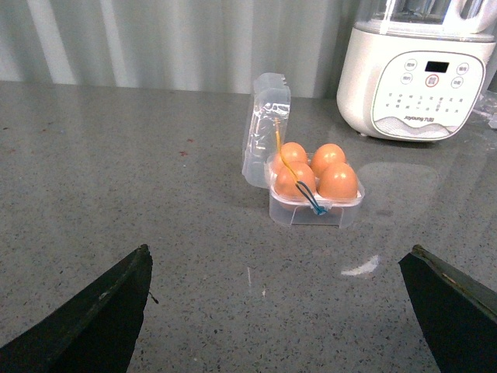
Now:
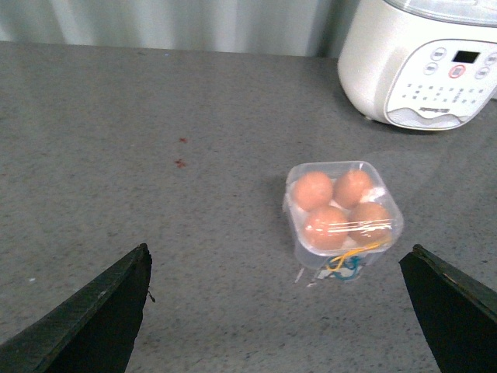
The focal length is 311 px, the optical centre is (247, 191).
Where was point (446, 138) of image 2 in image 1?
[441, 151]
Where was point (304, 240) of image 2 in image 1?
[276, 193]
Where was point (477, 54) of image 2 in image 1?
[447, 63]
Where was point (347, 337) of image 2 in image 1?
[306, 273]
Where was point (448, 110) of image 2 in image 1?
[433, 119]
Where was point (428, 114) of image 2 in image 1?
[414, 123]
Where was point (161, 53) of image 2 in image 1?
[189, 93]
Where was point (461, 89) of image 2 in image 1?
[441, 98]
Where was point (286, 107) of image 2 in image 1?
[287, 126]
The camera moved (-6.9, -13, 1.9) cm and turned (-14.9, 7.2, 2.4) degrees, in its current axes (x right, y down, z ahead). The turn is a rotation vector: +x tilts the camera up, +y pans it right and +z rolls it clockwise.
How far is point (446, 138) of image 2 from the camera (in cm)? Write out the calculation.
Match in image 1: (441, 151)
Lens distortion: small
Without the rotation = (441, 151) rotated by (14.9, -7.2, -2.4) degrees = (398, 62)
Shift in y = 62 - 138 = -76 px
Pixels from centre = 62 - 191 = -129 px
Depth = (focal length × move down - pixels from centre × move ahead) / shift = (311 × (-13) - (-129) × 1.9) / (-76) = (-4043 - (-245.1)) / (-76) = -3797.9 / (-76) = 50.0 cm
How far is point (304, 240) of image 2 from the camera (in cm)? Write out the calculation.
Match in image 1: (276, 193)
Lens distortion: small
Without the rotation = (276, 193) rotated by (14.9, -7.2, -2.4) degrees = (235, 110)
Shift in y = 110 - 240 = -130 px
Pixels from centre = 110 - 191 = -81 px
Depth = (focal length × move down - pixels from centre × move ahead) / shift = (311 × (-13) - (-81) × 1.9) / (-130) = (-4043 - (-153.9)) / (-130) = -3889.1 / (-130) = 29.9 cm
